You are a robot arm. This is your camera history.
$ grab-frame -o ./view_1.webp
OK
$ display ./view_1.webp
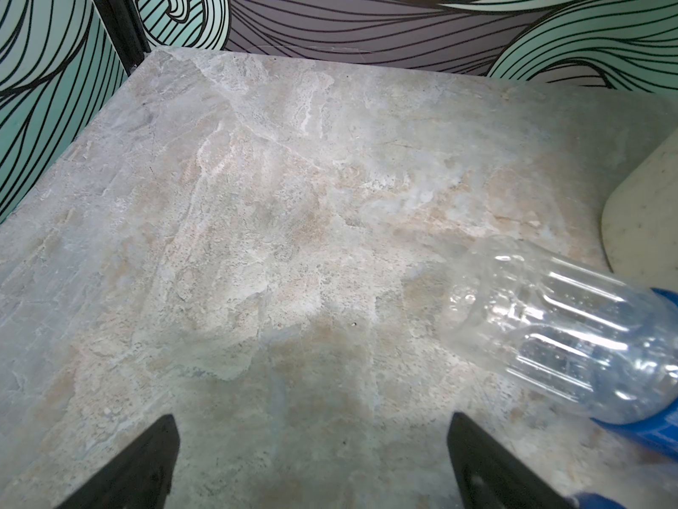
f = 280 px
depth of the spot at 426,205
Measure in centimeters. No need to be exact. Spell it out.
Twenty-three centimetres.
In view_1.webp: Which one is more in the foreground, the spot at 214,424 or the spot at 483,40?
The spot at 214,424.
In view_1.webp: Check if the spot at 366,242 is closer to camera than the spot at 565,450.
No.
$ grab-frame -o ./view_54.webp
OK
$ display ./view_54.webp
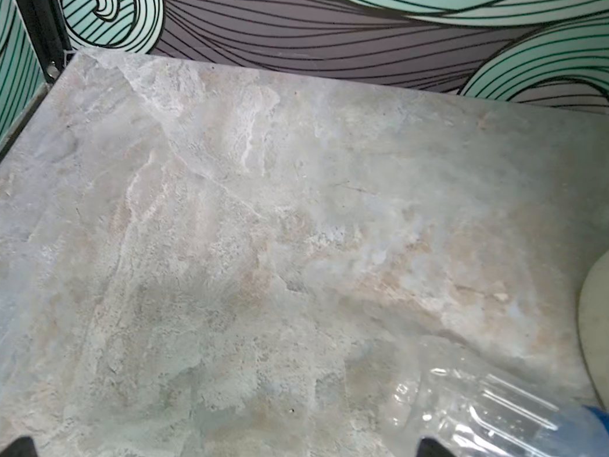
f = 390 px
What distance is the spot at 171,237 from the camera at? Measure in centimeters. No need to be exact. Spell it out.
Twenty-seven centimetres.
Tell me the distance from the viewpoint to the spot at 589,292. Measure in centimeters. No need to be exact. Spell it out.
Twenty-nine centimetres.
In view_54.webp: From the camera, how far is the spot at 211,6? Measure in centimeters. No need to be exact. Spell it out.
Thirty-nine centimetres.
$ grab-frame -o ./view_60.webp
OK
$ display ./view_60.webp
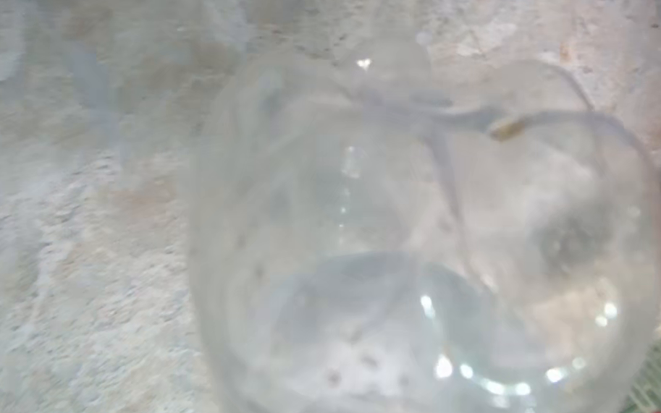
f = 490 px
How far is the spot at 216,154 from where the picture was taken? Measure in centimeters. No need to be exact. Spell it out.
Sixteen centimetres.
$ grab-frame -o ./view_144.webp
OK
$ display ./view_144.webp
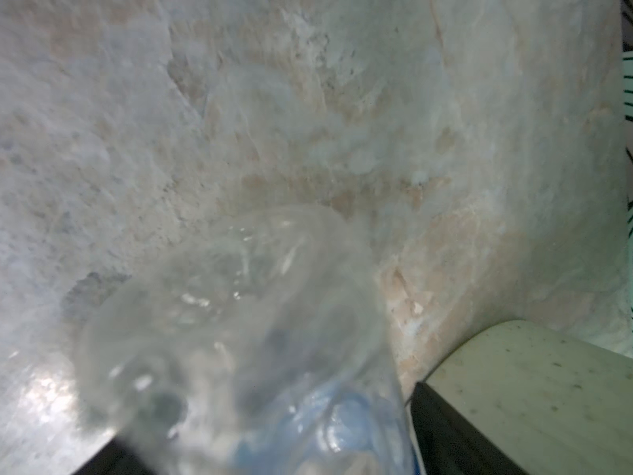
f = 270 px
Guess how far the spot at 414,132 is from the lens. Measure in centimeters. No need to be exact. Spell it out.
Twelve centimetres.
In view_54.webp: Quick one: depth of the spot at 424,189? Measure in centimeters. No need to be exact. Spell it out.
Thirty-four centimetres.
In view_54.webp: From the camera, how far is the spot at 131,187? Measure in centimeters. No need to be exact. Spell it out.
Twenty-nine centimetres.
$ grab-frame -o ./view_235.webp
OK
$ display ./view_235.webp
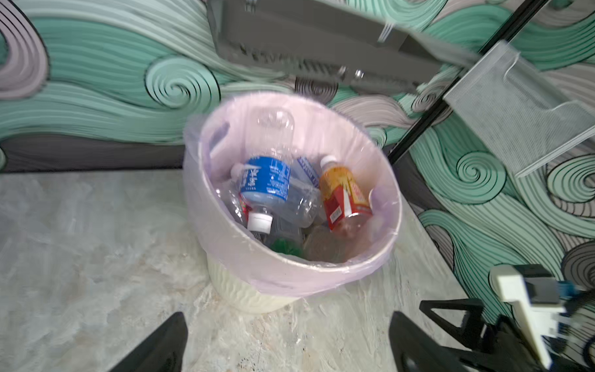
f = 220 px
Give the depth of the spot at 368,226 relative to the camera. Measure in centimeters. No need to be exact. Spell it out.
Thirty centimetres.
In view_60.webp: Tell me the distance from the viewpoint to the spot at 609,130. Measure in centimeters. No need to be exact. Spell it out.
Fourteen centimetres.
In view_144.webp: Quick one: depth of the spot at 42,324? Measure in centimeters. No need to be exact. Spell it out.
Seven centimetres.
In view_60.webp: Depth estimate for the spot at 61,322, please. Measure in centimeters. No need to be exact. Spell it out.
Nineteen centimetres.
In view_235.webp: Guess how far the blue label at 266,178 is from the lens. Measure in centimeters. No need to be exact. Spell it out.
Twenty-nine centimetres.
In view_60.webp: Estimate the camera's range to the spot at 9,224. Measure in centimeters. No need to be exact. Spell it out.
Eighteen centimetres.
